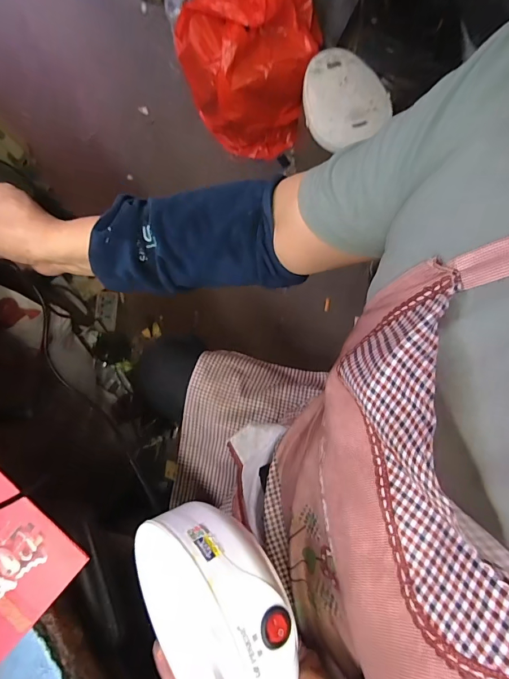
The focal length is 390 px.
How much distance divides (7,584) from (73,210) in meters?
1.177

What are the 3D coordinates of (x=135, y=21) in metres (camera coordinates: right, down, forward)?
(-0.419, -1.113, 1.368)

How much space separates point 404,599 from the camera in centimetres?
22.5

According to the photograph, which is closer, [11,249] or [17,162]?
[11,249]

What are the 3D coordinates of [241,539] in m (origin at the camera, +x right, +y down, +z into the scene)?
(-0.009, 0.139, 0.273)

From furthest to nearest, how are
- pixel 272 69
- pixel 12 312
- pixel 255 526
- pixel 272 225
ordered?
1. pixel 272 69
2. pixel 12 312
3. pixel 255 526
4. pixel 272 225

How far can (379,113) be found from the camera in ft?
3.197

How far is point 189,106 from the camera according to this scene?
1346mm

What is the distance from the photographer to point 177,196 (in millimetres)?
409

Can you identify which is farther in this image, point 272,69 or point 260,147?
point 260,147

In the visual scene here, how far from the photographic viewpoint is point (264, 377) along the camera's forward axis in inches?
24.71

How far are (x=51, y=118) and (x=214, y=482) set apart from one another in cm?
139.5

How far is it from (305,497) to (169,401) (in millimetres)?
403

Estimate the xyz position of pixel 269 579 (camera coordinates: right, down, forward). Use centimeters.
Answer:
(1.0, 15.7, 25.5)

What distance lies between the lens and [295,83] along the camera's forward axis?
1.073 m

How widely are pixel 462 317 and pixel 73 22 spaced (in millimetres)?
1772

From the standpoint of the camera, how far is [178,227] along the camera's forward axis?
39.4 centimetres

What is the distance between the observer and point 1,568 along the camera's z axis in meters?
0.316

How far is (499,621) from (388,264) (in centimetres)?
21.6

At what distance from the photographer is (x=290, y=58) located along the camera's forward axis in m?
1.024

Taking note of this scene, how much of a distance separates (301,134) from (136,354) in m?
0.876

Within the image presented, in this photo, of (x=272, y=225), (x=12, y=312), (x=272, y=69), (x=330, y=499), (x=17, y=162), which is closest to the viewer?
(x=330, y=499)

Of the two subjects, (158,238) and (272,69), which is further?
(272,69)
